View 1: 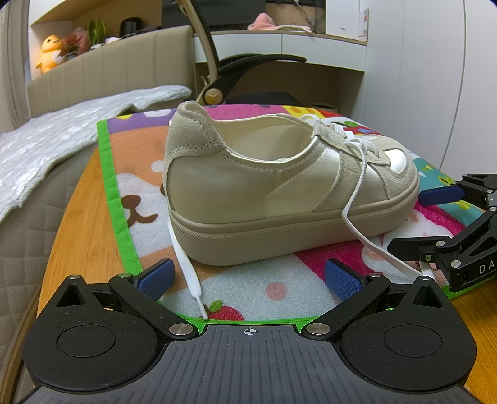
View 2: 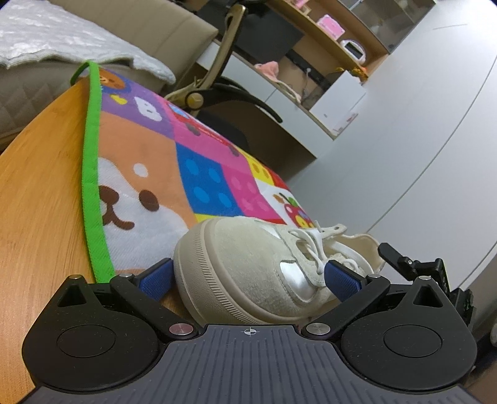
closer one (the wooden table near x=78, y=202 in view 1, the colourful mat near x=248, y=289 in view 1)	colourful mat
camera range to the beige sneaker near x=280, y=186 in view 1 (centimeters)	13
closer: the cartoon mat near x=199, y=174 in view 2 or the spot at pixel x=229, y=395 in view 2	spot at pixel x=229, y=395 in view 2
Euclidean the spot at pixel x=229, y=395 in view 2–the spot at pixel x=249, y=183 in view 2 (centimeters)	35
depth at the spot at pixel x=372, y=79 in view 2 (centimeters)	128
